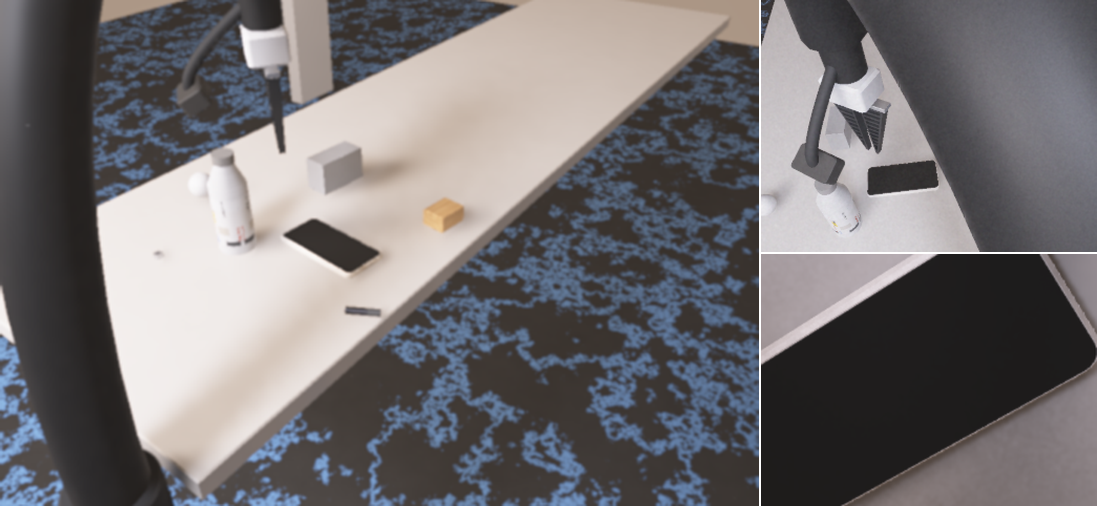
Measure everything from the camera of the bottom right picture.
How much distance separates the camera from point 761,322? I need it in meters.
0.251

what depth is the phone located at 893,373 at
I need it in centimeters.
25.5

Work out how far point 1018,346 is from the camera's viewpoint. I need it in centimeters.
25.3

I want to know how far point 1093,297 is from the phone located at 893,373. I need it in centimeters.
7.3

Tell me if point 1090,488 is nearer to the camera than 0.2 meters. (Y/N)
N

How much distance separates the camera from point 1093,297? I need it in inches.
10.0

